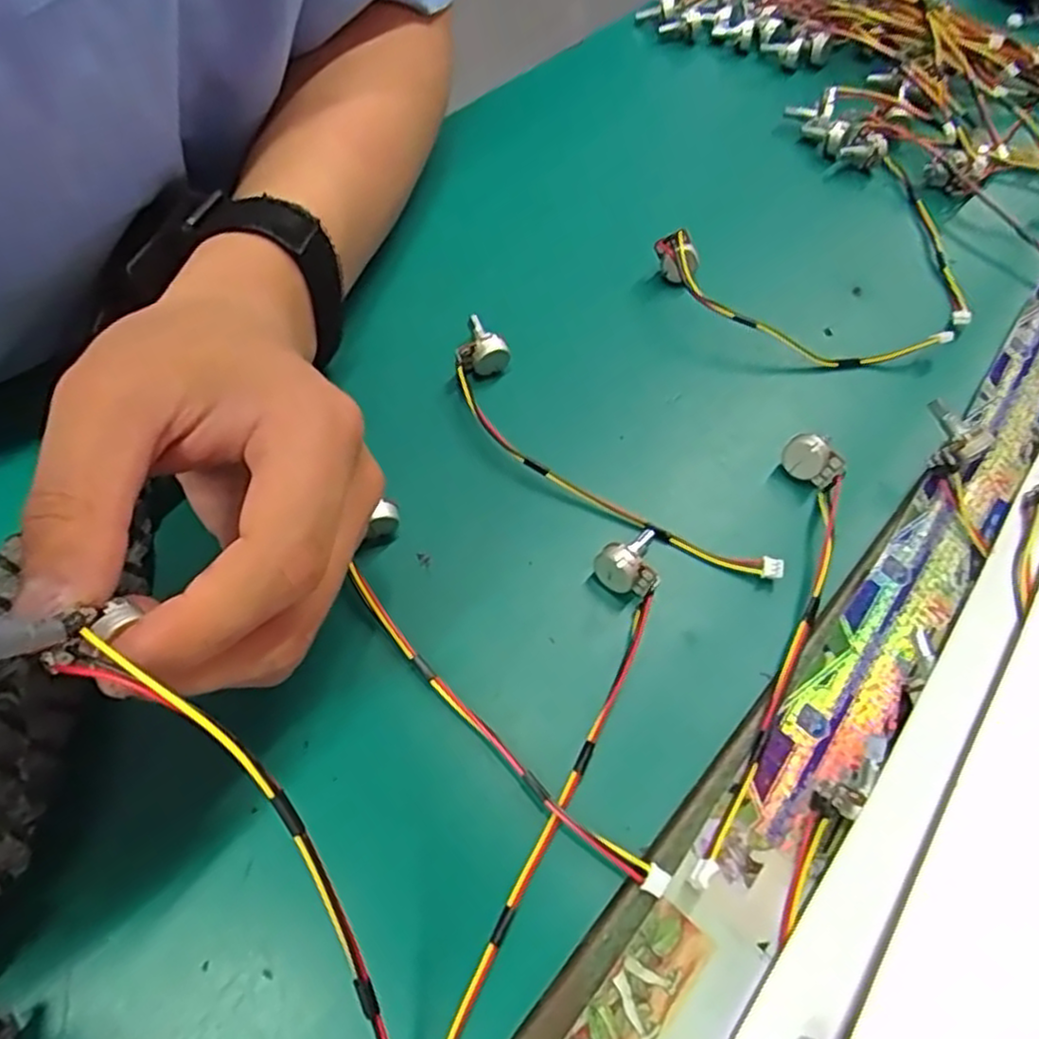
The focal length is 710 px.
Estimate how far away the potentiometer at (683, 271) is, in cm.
31.2
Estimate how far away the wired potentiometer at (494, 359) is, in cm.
27.0
